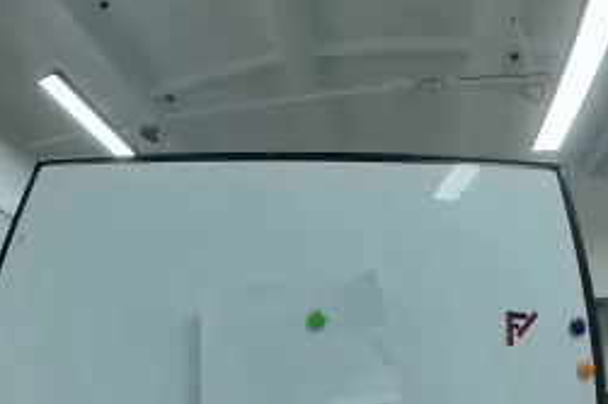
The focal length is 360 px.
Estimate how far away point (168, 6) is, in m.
2.699
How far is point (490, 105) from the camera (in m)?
2.996
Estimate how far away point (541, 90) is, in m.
2.395
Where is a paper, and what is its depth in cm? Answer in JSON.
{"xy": [262, 356], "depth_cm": 57.5}
